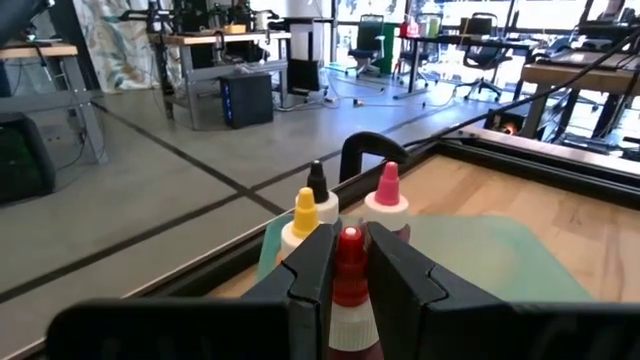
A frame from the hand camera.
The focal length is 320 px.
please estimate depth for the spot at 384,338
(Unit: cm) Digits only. 8.4
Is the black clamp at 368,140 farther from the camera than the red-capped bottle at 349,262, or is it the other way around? black clamp
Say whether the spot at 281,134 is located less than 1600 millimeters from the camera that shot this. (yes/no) No.
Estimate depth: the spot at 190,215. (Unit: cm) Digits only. 180.3
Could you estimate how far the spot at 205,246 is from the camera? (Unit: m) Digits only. 1.575
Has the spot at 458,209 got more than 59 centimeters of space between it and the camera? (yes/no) No.
